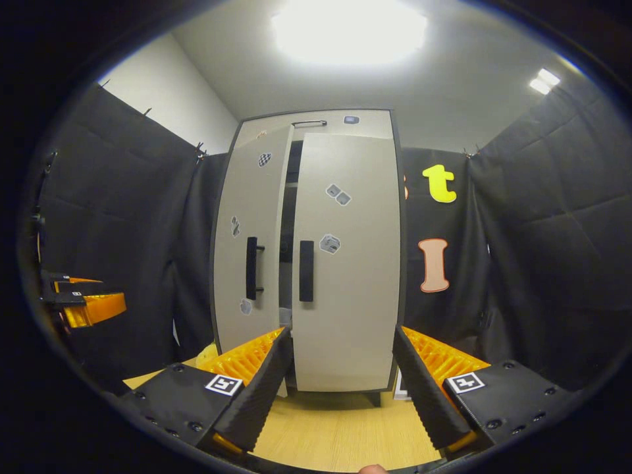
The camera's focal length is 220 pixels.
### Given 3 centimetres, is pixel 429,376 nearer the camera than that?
No

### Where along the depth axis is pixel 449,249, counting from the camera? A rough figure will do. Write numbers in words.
Ninety-four centimetres

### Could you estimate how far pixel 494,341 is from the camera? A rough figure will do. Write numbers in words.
Sixty-five centimetres

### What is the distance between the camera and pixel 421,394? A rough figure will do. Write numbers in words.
Six centimetres

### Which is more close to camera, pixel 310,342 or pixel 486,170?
Pixel 310,342

